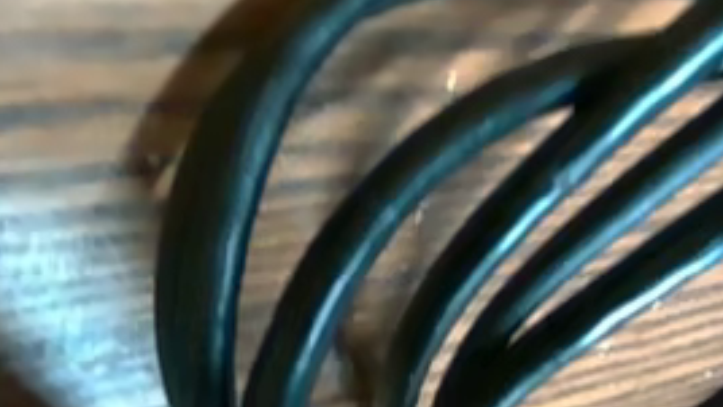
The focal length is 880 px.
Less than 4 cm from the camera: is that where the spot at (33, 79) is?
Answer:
nope
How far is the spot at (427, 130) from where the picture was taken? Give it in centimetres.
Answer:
8.4 cm
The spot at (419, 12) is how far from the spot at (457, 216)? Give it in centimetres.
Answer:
2.7 cm
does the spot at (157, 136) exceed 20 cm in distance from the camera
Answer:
nope
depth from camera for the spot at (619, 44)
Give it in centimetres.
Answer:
8.5 cm
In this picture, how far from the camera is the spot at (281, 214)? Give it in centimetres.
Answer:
8.7 cm
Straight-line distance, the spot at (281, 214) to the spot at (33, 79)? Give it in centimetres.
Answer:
2.9 cm
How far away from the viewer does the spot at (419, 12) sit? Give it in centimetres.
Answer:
8.1 cm
